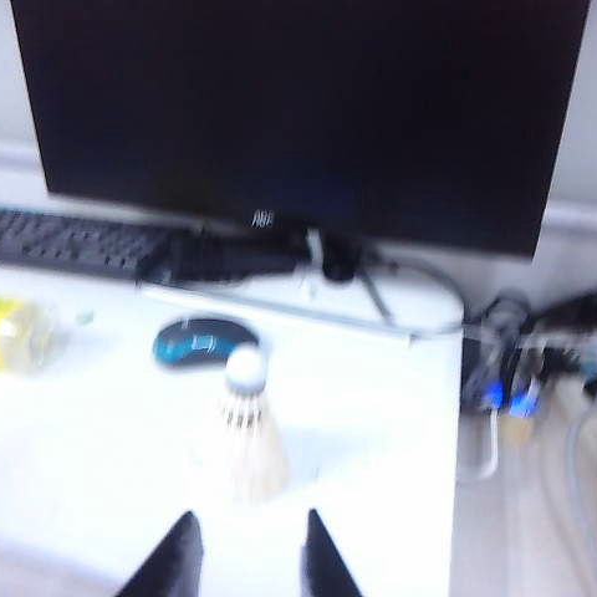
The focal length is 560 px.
Query: Fingertips to the blue-and-black mouse at (187, 342): how far? (Unit: centimetres) Round it. Say it as you would aloud.
Result: Forty-two centimetres
